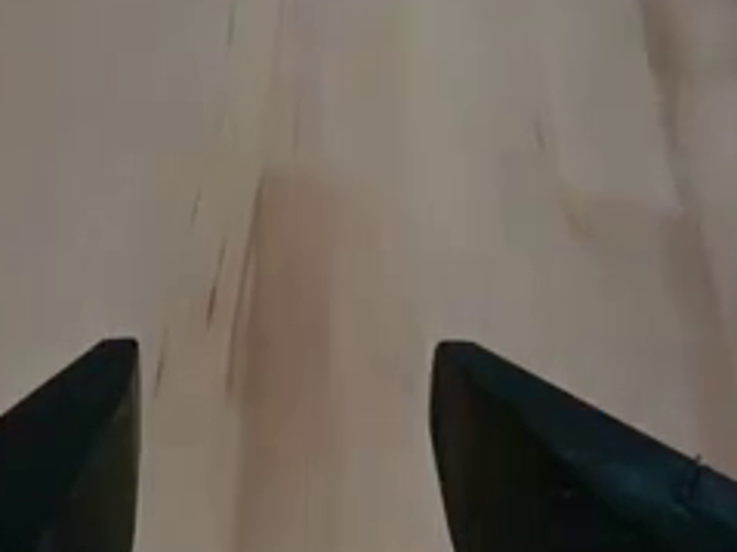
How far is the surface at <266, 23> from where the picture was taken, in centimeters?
30.6
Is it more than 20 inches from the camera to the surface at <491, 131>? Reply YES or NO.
NO.
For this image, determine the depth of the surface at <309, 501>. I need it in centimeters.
23.1
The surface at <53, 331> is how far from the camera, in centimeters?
22.7
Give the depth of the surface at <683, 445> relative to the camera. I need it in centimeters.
28.0
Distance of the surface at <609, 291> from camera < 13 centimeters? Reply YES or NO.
NO.
